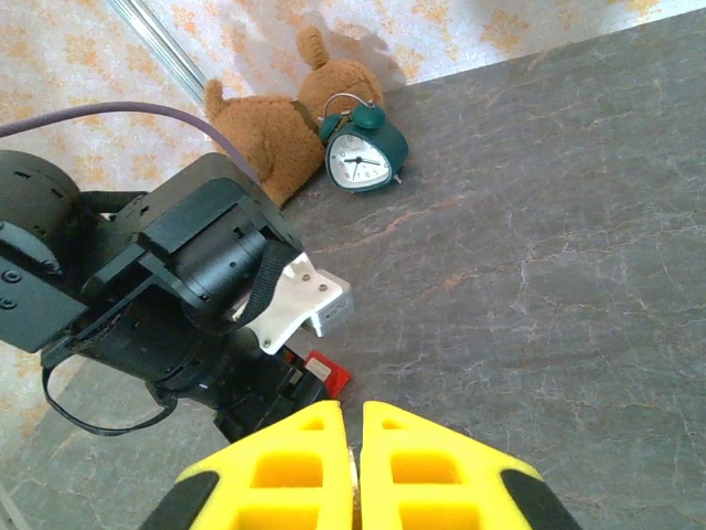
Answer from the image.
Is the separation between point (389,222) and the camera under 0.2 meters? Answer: No
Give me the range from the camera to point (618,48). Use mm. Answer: From the lens, point (618,48) is about 454 millimeters away.
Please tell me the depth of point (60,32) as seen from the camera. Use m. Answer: From the viewpoint of this photo, point (60,32) is 0.664 meters away.
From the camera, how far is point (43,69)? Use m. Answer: The camera is separated from point (43,69) by 0.651 meters.
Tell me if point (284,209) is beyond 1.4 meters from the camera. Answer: No
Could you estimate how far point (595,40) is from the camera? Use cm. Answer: The z-distance from the camera to point (595,40) is 48.3 centimeters.
